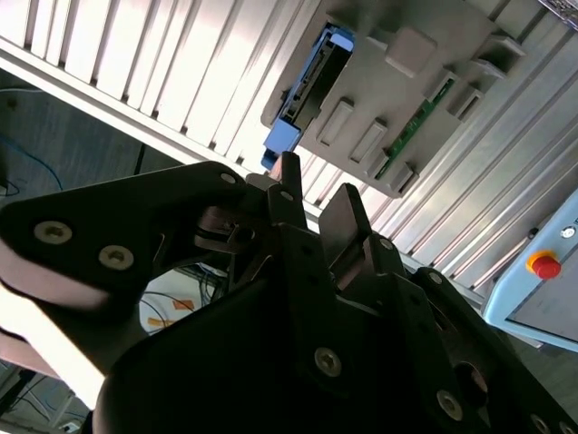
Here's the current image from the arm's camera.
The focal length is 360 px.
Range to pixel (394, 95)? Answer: approx. 406 millimetres
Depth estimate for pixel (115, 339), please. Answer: approx. 66 millimetres
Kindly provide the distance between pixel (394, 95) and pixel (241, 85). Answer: approx. 177 millimetres
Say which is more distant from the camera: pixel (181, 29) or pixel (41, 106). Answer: pixel (41, 106)
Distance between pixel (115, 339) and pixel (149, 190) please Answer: approx. 37 millimetres
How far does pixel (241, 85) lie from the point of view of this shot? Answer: approx. 421 millimetres
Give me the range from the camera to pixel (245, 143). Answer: approx. 458 millimetres
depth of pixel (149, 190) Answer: approx. 89 millimetres
